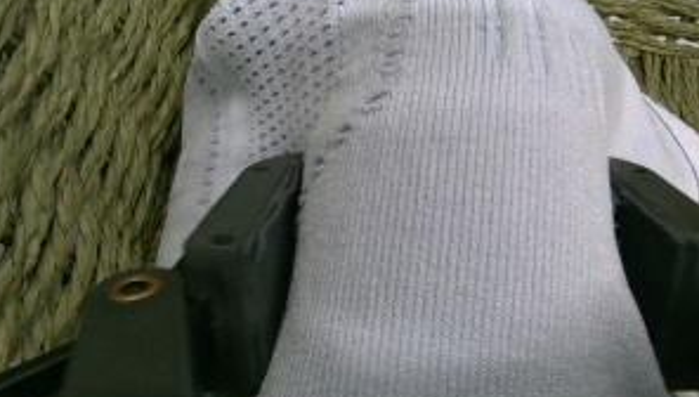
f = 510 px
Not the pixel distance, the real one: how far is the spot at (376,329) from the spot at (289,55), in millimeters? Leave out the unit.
56
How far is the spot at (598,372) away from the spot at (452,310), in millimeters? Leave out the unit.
21
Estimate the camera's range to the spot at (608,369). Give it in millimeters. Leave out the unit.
65
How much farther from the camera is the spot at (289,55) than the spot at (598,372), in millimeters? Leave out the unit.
35
